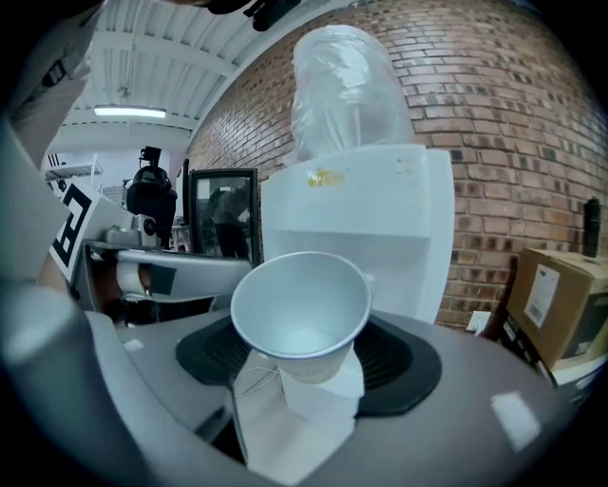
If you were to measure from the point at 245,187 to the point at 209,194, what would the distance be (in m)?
0.199

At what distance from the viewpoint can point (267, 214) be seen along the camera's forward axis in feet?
0.835

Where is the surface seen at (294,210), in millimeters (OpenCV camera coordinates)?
(-16, -46, 213)

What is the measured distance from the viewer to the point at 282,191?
223mm

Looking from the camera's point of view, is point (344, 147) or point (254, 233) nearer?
point (344, 147)

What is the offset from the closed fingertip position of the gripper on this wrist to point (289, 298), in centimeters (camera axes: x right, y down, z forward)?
(-0.4, -1.3, -0.9)

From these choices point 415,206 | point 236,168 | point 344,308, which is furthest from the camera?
point 236,168

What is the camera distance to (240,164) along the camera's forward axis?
1.003 metres

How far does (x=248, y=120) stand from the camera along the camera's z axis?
89.3cm

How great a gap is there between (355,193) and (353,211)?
0.070ft

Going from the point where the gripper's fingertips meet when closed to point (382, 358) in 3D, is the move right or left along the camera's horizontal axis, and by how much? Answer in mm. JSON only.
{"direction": "right", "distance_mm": 45}

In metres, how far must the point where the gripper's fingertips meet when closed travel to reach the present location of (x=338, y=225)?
0.112

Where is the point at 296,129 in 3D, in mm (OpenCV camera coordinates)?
(-17, -243, 269)

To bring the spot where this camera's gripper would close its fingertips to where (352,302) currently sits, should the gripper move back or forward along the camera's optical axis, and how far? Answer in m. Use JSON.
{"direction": "back", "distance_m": 0.026}

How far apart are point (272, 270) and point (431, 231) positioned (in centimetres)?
15.7

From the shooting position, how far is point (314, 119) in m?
0.227

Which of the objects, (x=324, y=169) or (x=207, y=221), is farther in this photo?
(x=207, y=221)

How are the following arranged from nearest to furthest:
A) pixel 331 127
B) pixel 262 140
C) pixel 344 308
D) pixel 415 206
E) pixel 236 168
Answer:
pixel 344 308
pixel 415 206
pixel 331 127
pixel 236 168
pixel 262 140

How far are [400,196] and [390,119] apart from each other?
0.175 meters

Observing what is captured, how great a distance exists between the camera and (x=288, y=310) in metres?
0.098

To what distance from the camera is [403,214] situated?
0.436 ft

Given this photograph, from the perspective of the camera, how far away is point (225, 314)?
6.2 centimetres

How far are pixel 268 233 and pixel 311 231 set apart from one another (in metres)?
0.097

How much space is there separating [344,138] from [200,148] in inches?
95.80

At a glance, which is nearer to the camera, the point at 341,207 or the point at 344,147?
the point at 341,207

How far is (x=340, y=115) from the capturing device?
20.1cm

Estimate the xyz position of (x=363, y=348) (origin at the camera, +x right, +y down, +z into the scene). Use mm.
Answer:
(34, 62, 68)
